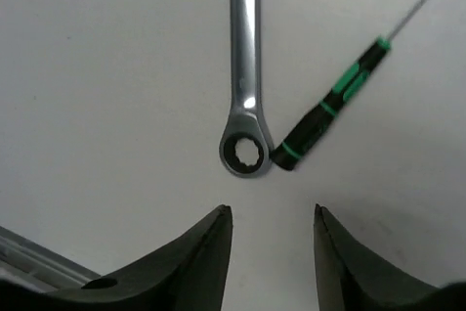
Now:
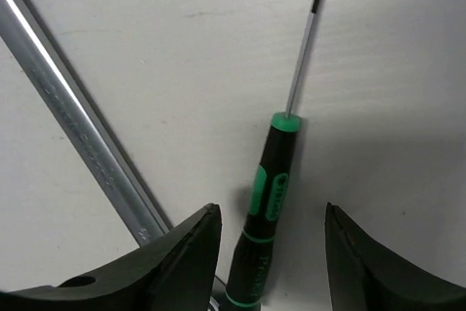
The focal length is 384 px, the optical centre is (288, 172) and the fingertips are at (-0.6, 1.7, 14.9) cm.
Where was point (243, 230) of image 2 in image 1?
[322, 99]
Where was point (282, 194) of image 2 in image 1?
[359, 86]
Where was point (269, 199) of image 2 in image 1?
[350, 85]
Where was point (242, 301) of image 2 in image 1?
[294, 150]
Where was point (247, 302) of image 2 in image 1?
[298, 153]
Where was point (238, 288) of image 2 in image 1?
[296, 139]
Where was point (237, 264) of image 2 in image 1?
[303, 124]
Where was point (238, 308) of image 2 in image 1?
[288, 156]
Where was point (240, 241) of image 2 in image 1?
[314, 107]
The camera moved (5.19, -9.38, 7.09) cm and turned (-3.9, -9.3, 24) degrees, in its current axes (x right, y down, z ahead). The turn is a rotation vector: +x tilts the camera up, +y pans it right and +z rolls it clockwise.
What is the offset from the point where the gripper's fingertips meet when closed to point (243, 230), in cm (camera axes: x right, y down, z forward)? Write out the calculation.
Same point in image 1: (322, 99)
Lens distortion: small
Without the rotation = (322, 99) rotated by (3.9, 9.3, -24) degrees = (346, 49)
Disparity in y = 49 - 230 = -181 px
Pixels from centre = 49 - 172 = -123 px
Depth = (focal length × move down - pixels from centre × move ahead) / disparity = (384 × (-9.38) - (-123) × 7.09) / (-181) = (-3601.92 - (-872.07)) / (-181) = -2729.85 / (-181) = 15.1 cm
Right of the camera = (x - centre x) × depth / focal length = (243 - 288) × 15.1 / 384 = -1.8 cm
Down from the camera = (y - centre y) × depth / focal length = (230 - 172) × 15.1 / 384 = 2.3 cm
Offset = (right, down, depth) - fingertips = (-1.8, 2.3, 15.1) - (-0.6, 1.7, 14.9) = (-1.2, 0.6, 0.2) cm
Between the fingers? yes
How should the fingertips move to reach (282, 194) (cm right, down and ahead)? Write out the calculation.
Same point in image 1: (359, 86)
Lens distortion: small
Without the rotation = (359, 86) rotated by (3.9, 9.3, -24) degrees = (376, 19)
Disparity in y = 19 - 194 = -175 px
Pixels from centre = 19 - 172 = -153 px
Depth = (focal length × move down - pixels from centre × move ahead) / disparity = (384 × (-9.38) - (-153) × 7.09) / (-175) = (-3601.92 - (-1084.77)) / (-175) = -2517.15 / (-175) = 14.4 cm
Right of the camera = (x - centre x) × depth / focal length = (282 - 288) × 14.4 / 384 = -0.2 cm
Down from the camera = (y - centre y) × depth / focal length = (194 - 172) × 14.4 / 384 = 0.8 cm
Offset = (right, down, depth) - fingertips = (-0.2, 0.8, 14.4) - (-0.6, 1.7, 14.9) = (0.4, -0.9, -0.5) cm
Between the fingers? yes
